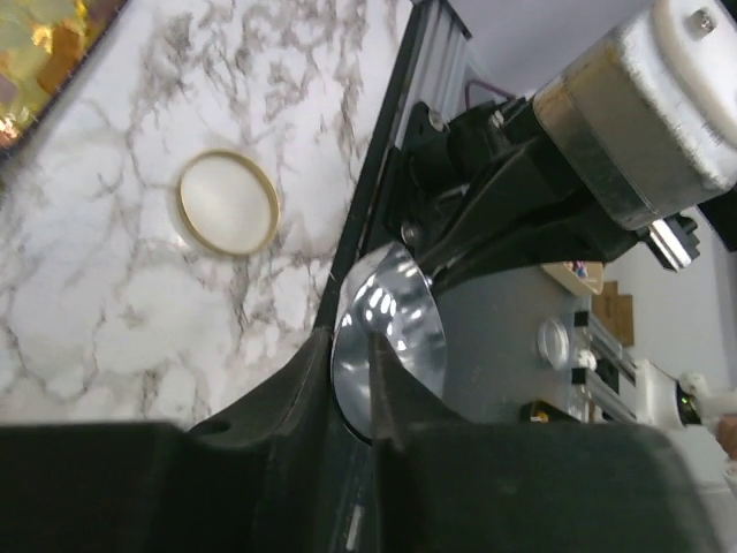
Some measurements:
Of pixel x=203, y=259 and pixel x=104, y=255, which has the smaller depth?
Pixel x=104, y=255 is nearer.
How far does pixel x=122, y=68 lie from the point of view of this shot?
32.1 centimetres or so.
which of pixel x=203, y=266 and pixel x=413, y=514 does the camera see from farther away
My answer is pixel x=203, y=266.
What is the depth value of pixel x=538, y=62?
71.5 centimetres, roughly.
